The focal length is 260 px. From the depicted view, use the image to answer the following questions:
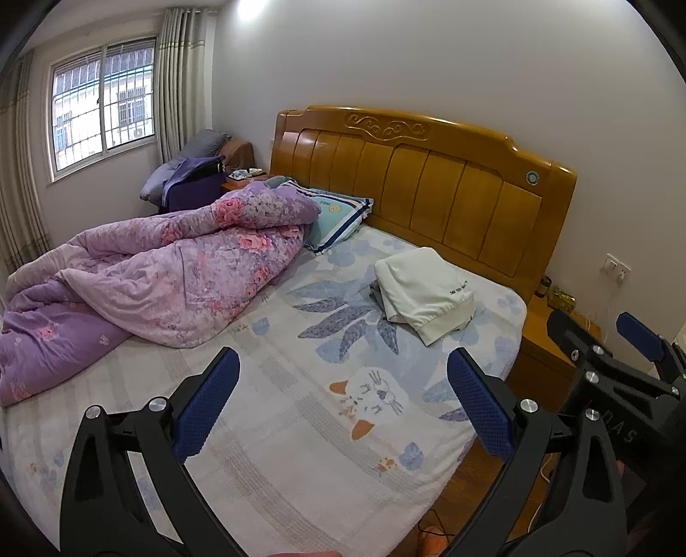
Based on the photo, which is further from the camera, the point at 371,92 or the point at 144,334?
the point at 371,92

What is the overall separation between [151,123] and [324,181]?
8.115ft

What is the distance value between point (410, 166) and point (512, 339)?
32.74 inches

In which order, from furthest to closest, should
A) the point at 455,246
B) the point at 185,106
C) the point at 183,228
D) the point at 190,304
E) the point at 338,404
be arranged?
1. the point at 185,106
2. the point at 455,246
3. the point at 183,228
4. the point at 190,304
5. the point at 338,404

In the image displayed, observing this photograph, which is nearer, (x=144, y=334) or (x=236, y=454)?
(x=236, y=454)

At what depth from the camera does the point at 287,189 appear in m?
1.02

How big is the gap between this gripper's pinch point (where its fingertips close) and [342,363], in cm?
58.9

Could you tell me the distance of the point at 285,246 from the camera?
940 millimetres

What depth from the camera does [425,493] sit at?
39.5 cm

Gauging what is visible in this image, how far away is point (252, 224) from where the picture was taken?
0.89m

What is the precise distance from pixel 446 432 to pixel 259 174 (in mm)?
2121

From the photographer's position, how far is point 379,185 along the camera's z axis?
3.955 ft

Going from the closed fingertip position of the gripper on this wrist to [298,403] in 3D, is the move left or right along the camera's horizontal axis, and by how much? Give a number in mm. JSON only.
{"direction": "left", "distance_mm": 107}

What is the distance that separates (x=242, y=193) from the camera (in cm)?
89.5

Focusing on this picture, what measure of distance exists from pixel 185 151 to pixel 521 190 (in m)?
2.77

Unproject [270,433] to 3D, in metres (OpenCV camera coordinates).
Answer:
(-0.161, 0.348, 0.492)

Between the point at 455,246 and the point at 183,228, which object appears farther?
the point at 455,246

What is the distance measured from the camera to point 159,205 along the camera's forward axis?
1805 mm

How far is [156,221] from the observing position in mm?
896

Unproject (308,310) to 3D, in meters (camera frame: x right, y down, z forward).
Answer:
(-0.113, 0.111, 0.848)

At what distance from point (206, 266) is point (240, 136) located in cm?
196.6

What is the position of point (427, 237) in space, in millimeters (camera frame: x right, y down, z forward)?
(376, -173, 1132)

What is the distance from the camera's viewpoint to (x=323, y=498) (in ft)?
1.24

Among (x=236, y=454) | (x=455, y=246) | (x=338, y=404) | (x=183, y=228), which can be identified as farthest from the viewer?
(x=455, y=246)

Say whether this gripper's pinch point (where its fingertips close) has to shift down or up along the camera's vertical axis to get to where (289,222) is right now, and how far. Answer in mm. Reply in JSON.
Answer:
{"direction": "up", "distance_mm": 239}

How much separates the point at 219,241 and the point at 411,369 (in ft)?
2.46

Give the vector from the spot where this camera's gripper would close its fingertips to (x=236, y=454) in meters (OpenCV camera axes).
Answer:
(-0.229, 0.346, 0.303)
